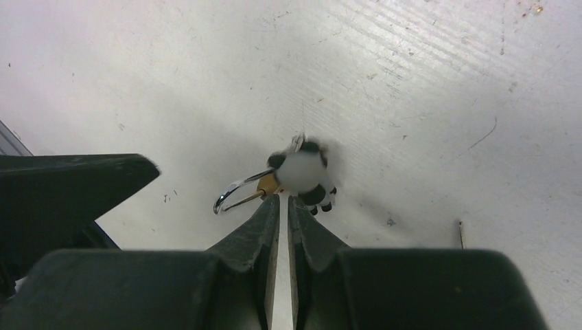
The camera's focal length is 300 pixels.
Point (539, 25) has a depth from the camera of 13cm.
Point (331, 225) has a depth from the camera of 20cm.
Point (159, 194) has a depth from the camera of 28cm.
